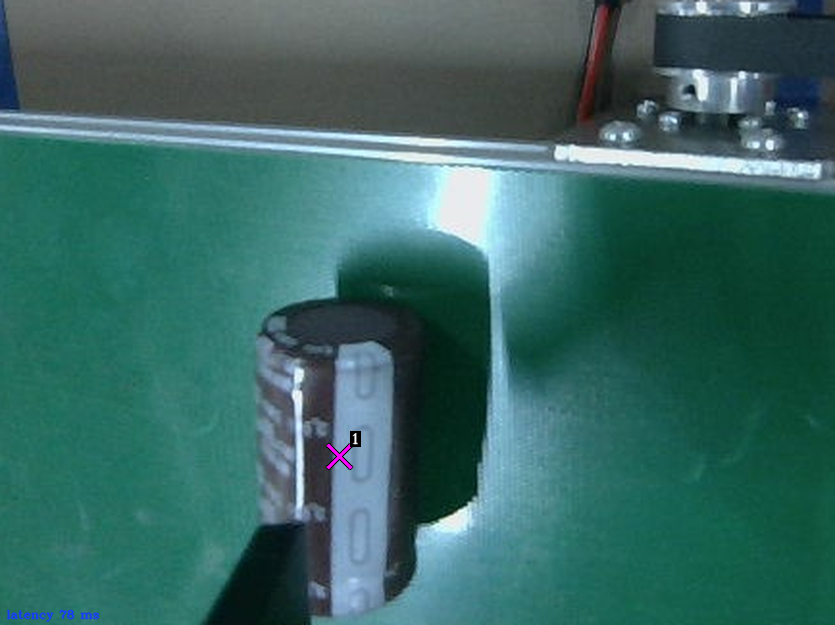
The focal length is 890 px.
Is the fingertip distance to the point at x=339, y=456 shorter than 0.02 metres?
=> No.
